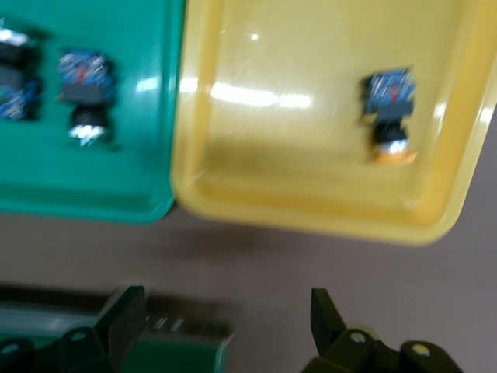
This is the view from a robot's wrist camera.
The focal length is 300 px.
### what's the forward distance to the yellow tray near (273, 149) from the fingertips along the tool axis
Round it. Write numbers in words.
Thirteen centimetres

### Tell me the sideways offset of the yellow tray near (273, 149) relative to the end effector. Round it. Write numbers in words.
Three centimetres right

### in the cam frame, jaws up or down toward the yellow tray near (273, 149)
Up

